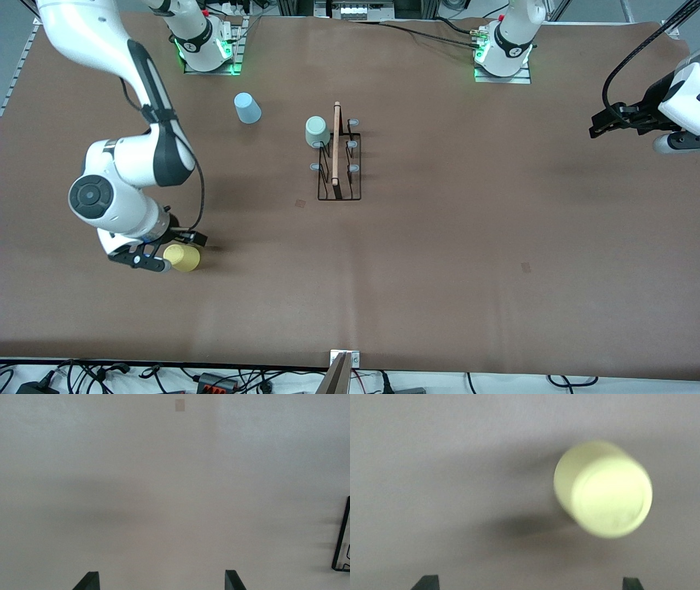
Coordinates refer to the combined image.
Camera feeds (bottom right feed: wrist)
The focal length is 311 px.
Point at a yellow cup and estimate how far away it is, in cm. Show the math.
Pixel: (605, 488)
Edge pixels: (572, 518), (633, 458)
Span in the image = √((633 − 572)² + (518 − 458)²) = 86 px
Physical span ≈ 6.0 cm
Depth = focal length × physical span ÷ span in the image = 311 × 6.0 ÷ 86 = 21.7 cm
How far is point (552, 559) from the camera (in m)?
0.303
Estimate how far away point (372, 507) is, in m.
0.292
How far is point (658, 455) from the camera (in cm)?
29.4
